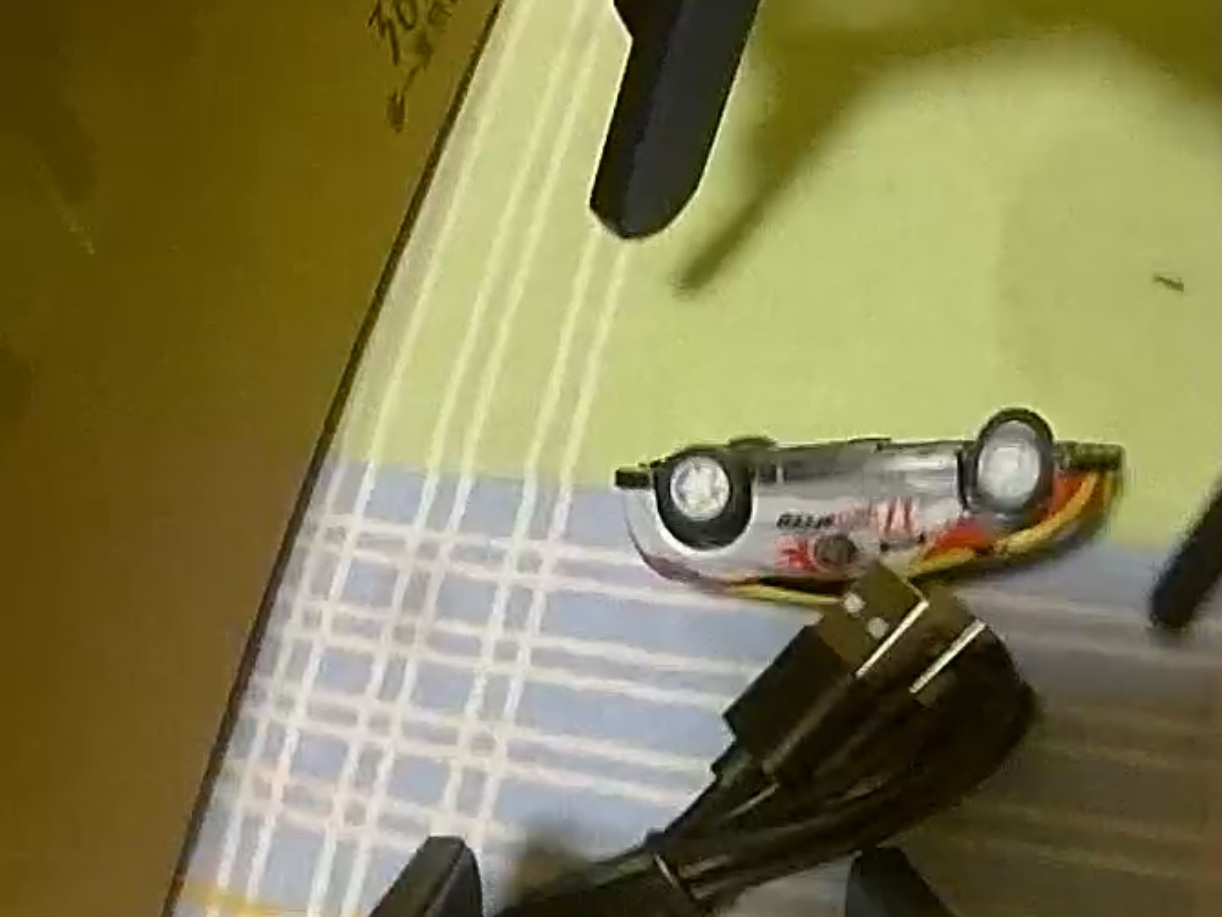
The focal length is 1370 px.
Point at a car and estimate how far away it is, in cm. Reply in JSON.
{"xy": [866, 510], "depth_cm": 17.2}
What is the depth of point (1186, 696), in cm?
17.7
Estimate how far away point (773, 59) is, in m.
0.236
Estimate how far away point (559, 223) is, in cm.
23.4
